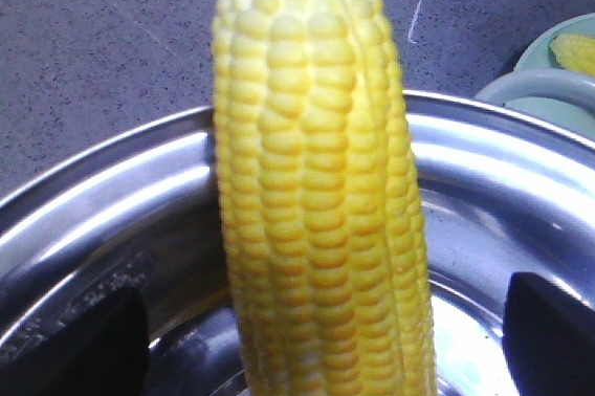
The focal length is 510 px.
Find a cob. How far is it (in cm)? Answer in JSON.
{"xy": [322, 220], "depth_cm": 10.1}
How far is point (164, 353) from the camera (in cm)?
16.8
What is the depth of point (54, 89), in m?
0.294
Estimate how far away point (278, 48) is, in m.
0.095
